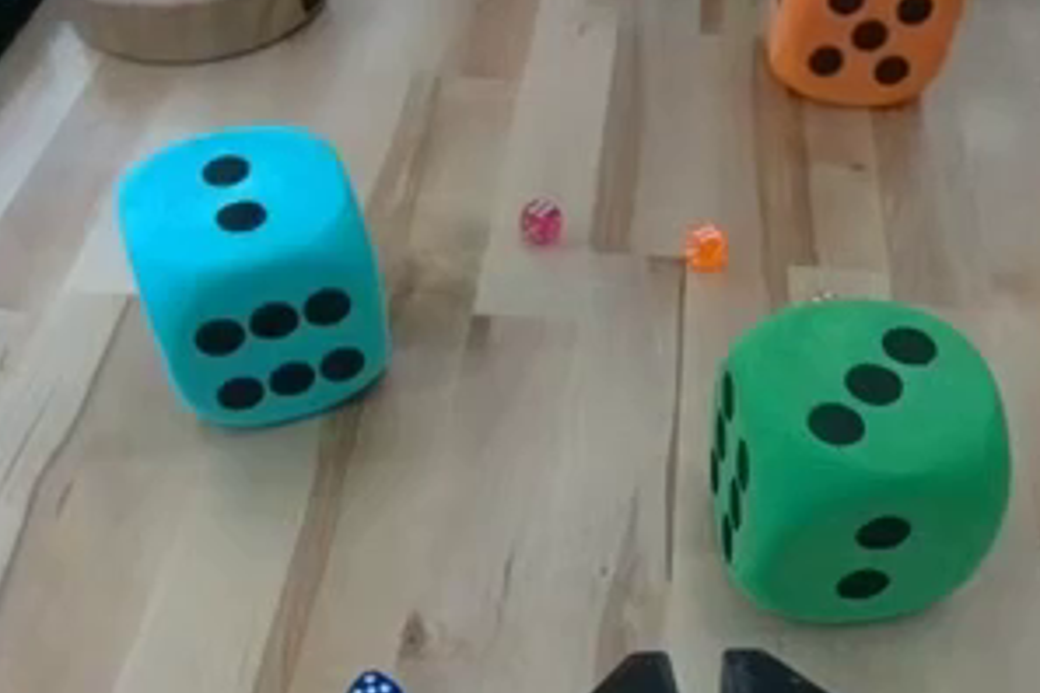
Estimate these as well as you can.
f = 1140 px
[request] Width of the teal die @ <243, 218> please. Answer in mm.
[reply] 78 mm
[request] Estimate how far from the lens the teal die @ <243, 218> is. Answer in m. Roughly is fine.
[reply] 0.39 m
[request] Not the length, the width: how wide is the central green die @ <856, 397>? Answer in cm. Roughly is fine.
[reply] 9 cm
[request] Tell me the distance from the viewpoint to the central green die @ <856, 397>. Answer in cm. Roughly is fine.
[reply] 34 cm
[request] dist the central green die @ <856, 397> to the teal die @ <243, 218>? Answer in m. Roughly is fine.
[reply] 0.21 m
